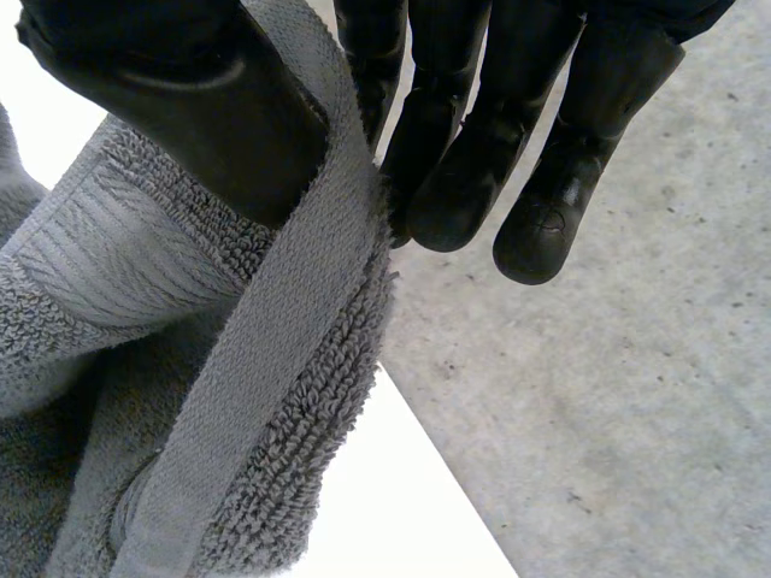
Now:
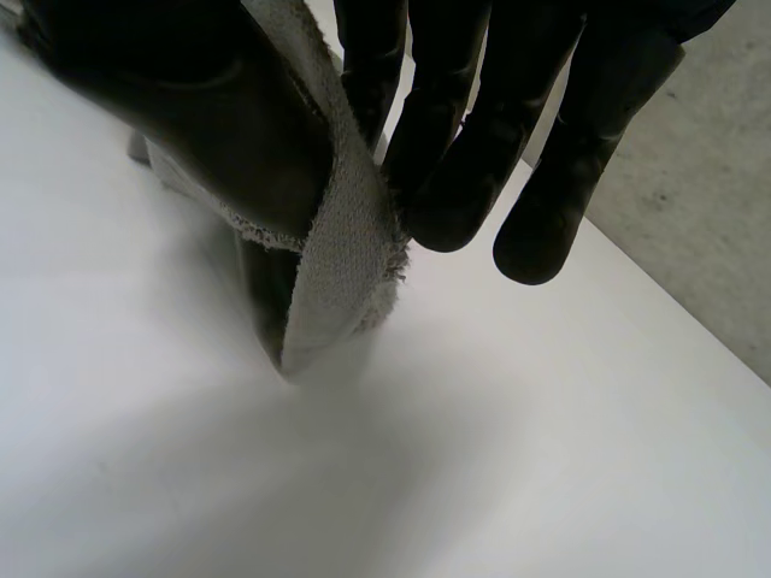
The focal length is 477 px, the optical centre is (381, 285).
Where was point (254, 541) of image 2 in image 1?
out of view
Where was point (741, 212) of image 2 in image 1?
[509, 397]
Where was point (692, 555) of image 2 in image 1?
out of view
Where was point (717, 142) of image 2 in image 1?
[499, 329]
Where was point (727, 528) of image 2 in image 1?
out of view
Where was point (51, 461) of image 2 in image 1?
out of view
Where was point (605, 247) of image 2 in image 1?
[393, 407]
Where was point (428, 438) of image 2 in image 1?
out of view
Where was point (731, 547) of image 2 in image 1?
out of view
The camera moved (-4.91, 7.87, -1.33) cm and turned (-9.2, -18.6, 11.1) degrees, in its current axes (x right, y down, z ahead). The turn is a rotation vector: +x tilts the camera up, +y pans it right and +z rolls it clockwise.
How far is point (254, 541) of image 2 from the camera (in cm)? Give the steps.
Match in image 1: out of view, so can't triangulate
Estimated depth ~ 18.9 cm
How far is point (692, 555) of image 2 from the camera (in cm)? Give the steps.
Match in image 1: out of view, so can't triangulate
Estimated depth ~ 27.7 cm
